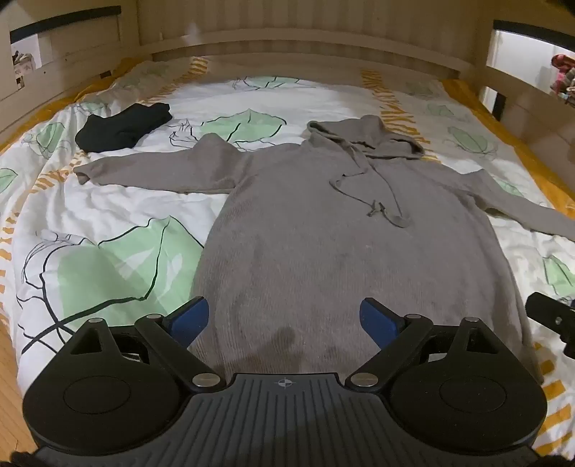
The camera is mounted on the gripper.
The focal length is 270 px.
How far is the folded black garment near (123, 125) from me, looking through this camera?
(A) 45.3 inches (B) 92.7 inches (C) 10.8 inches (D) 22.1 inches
(D)

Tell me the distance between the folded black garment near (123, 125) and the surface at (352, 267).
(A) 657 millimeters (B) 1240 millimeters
(A)

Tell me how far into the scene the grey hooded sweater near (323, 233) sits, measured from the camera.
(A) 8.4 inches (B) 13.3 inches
(B)

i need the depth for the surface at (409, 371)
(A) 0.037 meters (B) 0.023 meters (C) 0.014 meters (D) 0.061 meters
(D)

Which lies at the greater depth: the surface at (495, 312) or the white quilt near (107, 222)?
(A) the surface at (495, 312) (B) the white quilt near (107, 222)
(B)

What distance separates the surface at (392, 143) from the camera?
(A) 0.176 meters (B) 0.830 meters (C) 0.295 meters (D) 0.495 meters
(D)

